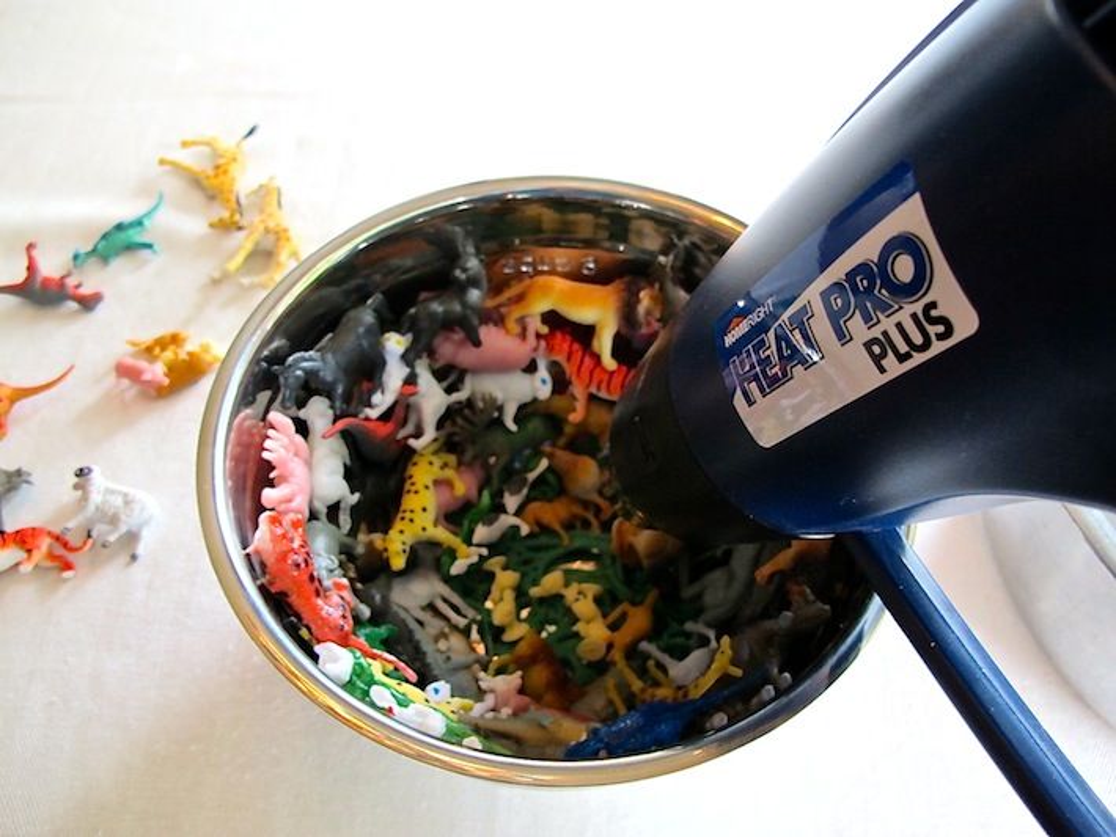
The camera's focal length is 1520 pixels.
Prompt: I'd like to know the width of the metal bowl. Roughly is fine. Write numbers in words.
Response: Seventeen centimetres

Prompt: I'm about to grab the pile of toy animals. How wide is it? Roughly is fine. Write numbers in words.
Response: Eighteen centimetres

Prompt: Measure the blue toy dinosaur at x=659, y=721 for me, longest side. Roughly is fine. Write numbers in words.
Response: Six centimetres

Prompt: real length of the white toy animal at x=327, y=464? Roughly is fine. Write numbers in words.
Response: Four centimetres

